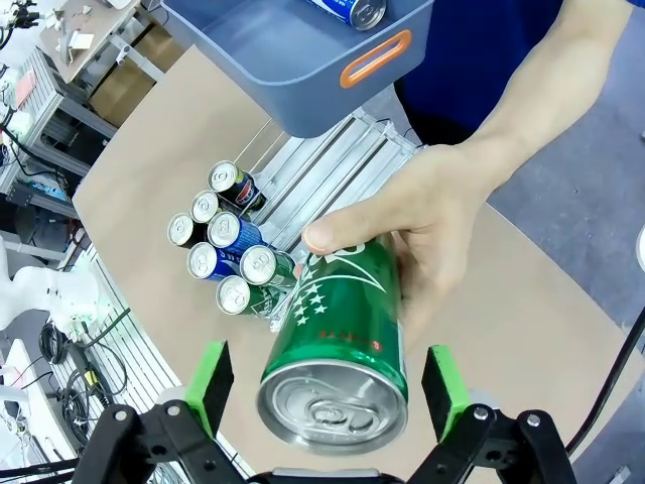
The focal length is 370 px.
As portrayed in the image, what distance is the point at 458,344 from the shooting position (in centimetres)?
50.9

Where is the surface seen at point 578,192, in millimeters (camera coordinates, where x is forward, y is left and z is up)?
(1262, -1086, 252)

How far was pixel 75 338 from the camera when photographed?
831 mm

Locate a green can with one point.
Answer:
(338, 338)

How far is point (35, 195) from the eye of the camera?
1.511 metres

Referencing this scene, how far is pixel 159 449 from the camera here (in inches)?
3.56

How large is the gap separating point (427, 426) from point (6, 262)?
0.974 metres

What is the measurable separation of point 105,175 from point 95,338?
1.386 feet

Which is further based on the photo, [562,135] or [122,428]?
[562,135]

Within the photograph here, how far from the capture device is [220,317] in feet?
2.067

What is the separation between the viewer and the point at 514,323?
0.489 meters

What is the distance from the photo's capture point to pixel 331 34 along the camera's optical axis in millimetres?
378

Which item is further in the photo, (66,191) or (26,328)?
(26,328)

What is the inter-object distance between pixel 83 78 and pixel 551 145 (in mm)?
2655

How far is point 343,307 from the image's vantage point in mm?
155

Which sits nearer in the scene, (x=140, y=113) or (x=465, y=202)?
(x=465, y=202)

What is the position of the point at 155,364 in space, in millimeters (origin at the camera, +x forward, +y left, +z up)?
(804, 403, -274)

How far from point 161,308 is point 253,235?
292 mm
